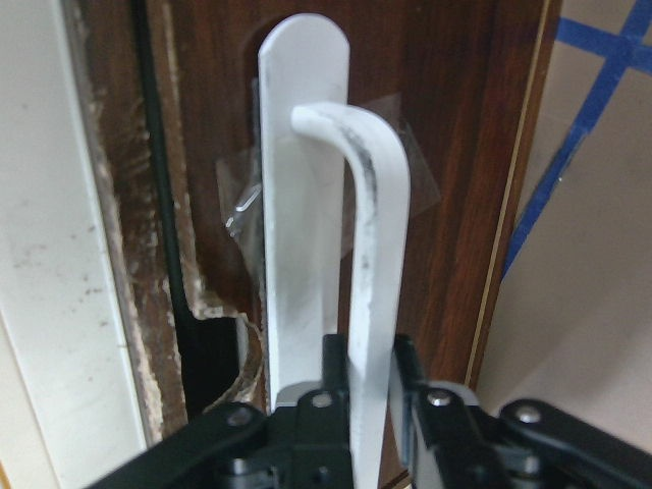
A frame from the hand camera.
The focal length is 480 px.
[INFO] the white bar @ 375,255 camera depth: 0.12 m
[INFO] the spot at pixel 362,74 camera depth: 0.15 m
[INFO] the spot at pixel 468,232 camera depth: 0.24 m
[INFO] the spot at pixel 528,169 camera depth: 0.25 m
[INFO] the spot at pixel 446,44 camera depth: 0.17 m
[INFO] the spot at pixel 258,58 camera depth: 0.12 m
